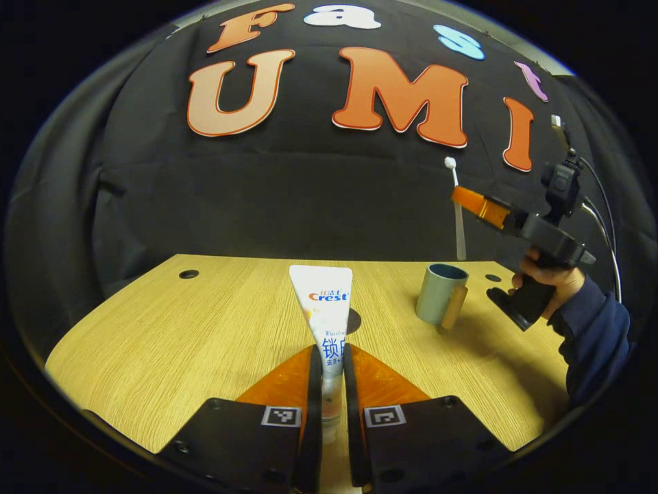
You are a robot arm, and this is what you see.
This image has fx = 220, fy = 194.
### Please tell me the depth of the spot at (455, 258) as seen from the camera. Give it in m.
Looks like 0.635 m.

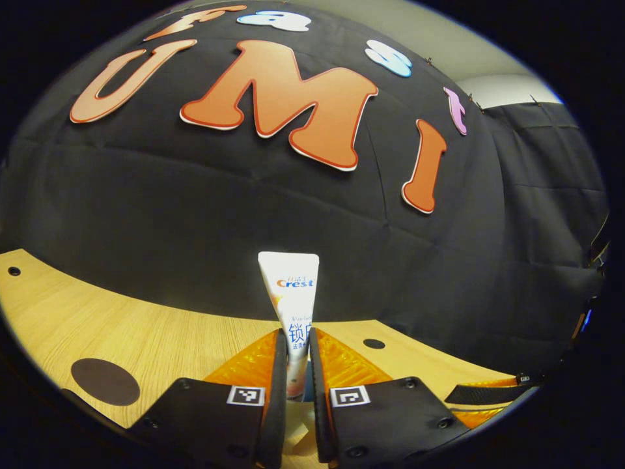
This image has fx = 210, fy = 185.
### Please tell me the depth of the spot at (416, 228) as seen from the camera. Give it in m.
Looks like 0.557 m.

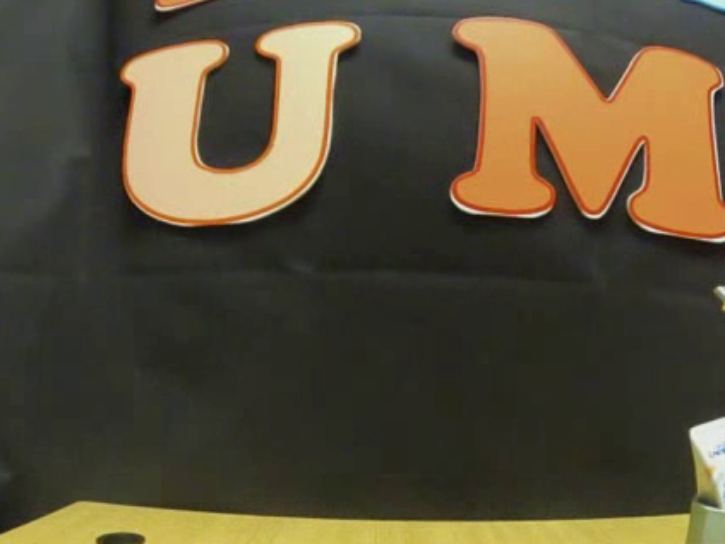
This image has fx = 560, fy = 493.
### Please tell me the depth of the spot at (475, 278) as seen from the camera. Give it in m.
Looks like 0.636 m.

